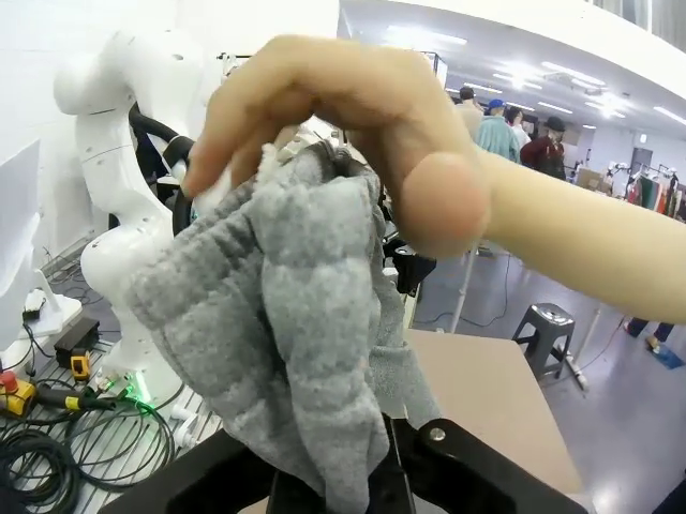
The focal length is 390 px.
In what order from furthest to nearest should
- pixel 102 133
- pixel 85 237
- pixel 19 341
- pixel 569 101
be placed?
pixel 569 101, pixel 85 237, pixel 19 341, pixel 102 133

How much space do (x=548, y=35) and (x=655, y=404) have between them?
148.12 inches

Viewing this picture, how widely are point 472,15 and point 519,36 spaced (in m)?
0.77

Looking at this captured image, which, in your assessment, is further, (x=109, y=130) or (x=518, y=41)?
(x=518, y=41)

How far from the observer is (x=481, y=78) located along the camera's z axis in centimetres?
561.0

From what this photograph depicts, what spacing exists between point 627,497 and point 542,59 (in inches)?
199.43

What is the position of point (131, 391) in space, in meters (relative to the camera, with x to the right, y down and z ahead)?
(-0.451, 0.262, 0.713)

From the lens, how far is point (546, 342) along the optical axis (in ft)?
6.68

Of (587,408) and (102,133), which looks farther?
(587,408)

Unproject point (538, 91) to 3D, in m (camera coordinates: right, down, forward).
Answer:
(3.294, -2.986, 5.499)

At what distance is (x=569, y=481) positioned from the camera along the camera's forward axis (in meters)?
0.50

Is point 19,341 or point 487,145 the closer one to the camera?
point 19,341

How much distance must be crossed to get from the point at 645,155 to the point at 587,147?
112.7cm

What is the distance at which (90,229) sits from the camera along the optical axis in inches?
115.27

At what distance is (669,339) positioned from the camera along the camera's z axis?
263.8 cm

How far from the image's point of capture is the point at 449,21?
374.1cm

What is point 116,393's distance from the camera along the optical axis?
702 mm

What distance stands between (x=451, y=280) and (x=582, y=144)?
432.5 centimetres

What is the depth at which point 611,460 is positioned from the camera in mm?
1494

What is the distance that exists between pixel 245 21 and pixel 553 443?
13.860ft

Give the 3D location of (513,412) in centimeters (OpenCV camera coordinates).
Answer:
(32.7, 27.7, 65.9)

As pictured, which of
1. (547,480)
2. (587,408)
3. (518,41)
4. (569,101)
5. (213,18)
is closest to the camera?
(547,480)

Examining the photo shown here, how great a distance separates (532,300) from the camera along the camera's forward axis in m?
3.22
